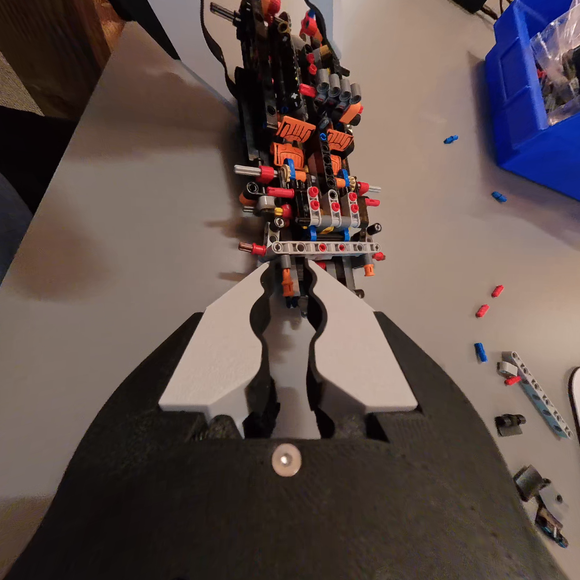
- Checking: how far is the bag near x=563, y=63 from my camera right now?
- 26.7 cm
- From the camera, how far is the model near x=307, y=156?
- 16.9 cm
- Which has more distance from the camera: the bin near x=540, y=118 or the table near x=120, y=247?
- the bin
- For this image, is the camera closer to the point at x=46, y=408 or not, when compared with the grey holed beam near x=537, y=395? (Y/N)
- Y
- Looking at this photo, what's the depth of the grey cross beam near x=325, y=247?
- 15.6 cm
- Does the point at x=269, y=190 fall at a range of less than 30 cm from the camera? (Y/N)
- Y
